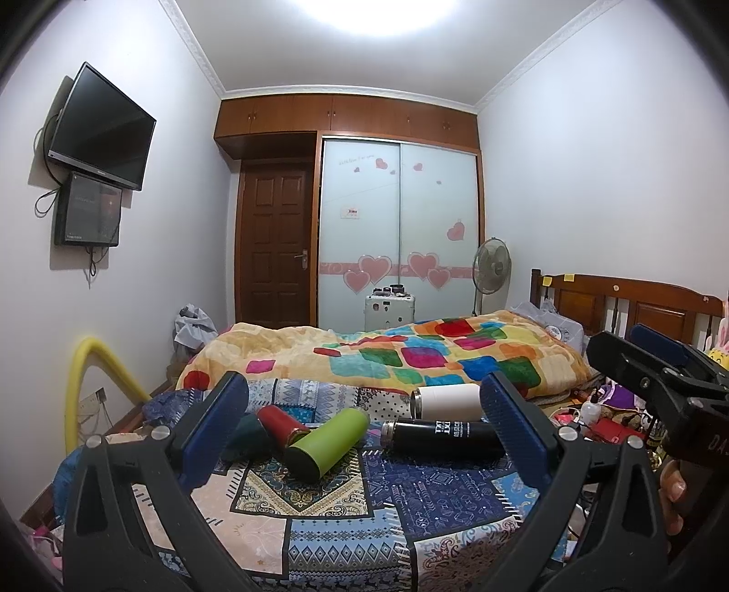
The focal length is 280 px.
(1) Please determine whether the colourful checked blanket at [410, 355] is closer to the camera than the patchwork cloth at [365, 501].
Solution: No.
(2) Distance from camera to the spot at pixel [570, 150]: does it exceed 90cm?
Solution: Yes.
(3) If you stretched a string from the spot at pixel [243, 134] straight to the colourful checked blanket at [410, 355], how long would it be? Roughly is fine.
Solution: 237cm.
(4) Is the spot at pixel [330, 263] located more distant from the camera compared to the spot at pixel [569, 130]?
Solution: Yes.
